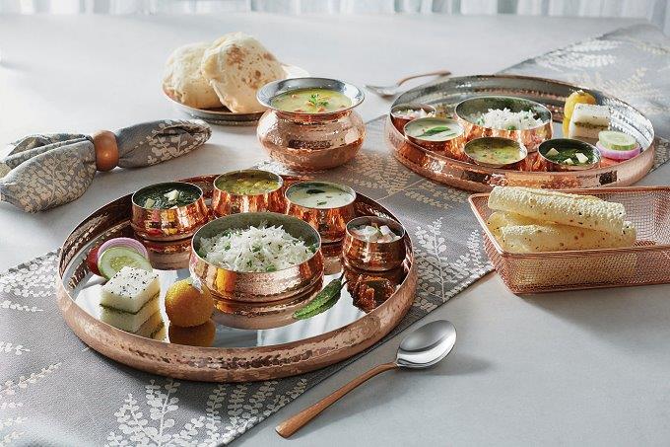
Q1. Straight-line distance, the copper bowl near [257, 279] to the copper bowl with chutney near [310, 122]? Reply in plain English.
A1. The vector from the copper bowl near [257, 279] to the copper bowl with chutney near [310, 122] has a length of 0.3 metres.

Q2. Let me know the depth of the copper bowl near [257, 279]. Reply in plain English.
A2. From the viewpoint of this photo, the copper bowl near [257, 279] is 1.3 metres away.

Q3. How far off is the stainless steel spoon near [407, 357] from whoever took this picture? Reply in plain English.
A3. The stainless steel spoon near [407, 357] appears at a camera distance of 1.2 metres.

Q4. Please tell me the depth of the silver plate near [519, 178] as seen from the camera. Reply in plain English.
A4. The camera's distance to the silver plate near [519, 178] comes out to 1.5 metres.

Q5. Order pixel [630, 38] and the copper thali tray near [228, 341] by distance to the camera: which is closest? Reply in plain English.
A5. Between the copper thali tray near [228, 341] and pixel [630, 38], the nearer to the camera turns out to be the copper thali tray near [228, 341].

